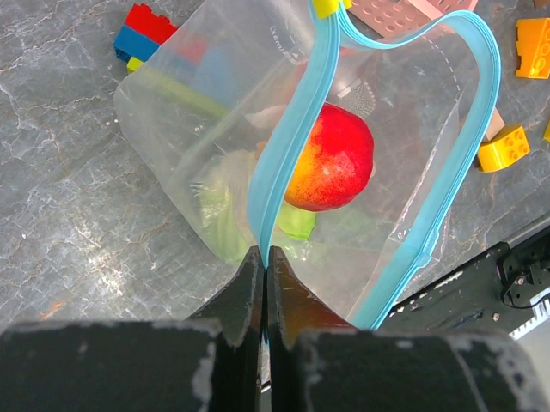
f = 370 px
Input: depth from camera for the red-yellow fruit located at (332, 159)
Report lengths in millimetres. Tell me briefly.
Output: I'd estimate 223 mm.
Input: From this vantage point, how far off is pixel (30, 95)? Report lengths in millimetres. Tell me briefly.
Output: 296 mm.
Input: Estimate depth: pixel (242, 61). Report lengths in millimetres. Tell me briefly.
Output: 314 mm from the camera.
